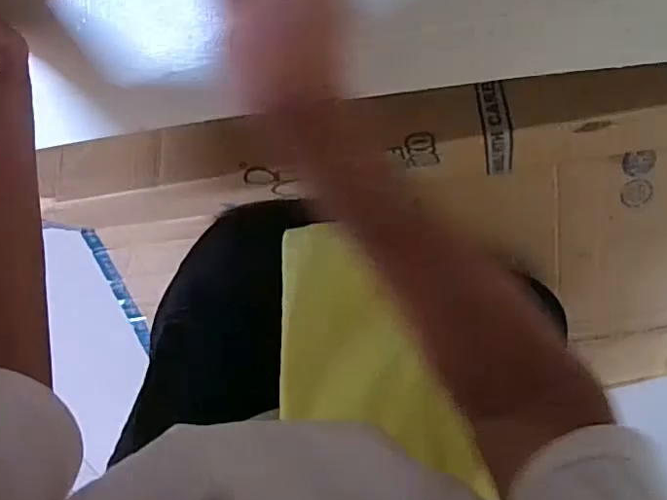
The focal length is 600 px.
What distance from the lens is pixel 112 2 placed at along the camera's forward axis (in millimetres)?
361

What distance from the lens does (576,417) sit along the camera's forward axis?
0.951 ft

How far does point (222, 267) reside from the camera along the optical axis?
0.53 m

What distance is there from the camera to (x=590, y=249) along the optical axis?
562mm

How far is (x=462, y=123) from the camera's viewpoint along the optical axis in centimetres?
42.5

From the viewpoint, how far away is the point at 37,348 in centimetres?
34.1

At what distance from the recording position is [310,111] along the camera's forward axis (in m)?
0.36
